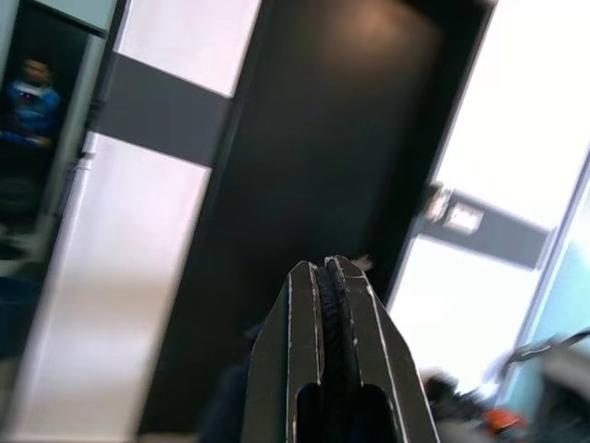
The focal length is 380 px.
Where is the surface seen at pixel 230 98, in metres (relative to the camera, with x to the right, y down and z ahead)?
(-0.187, -0.340, 1.022)

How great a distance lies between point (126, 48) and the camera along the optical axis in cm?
90.7

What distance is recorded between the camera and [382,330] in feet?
0.245

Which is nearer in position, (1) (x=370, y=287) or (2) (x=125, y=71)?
(1) (x=370, y=287)

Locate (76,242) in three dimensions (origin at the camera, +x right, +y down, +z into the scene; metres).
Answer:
(-0.546, 0.049, 0.916)

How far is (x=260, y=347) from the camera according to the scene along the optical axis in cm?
7.5

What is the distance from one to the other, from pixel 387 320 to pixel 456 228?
1.449 m

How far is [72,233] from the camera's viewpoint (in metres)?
0.909

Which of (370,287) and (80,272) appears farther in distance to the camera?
(80,272)

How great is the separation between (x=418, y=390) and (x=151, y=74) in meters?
1.035

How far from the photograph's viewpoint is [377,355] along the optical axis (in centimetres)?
6.9

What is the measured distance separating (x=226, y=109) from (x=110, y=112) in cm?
29.0

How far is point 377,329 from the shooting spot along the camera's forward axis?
75 mm

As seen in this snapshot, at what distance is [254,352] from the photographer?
0.074m

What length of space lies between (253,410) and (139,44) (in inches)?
41.34

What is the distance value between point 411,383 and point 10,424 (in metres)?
1.186

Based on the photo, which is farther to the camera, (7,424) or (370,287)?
(7,424)

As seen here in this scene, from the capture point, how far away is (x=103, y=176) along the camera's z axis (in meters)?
0.921

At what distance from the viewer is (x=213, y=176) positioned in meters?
1.042

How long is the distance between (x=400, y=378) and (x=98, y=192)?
1.003m

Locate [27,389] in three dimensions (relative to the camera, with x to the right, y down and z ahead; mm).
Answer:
(-664, 410, 909)
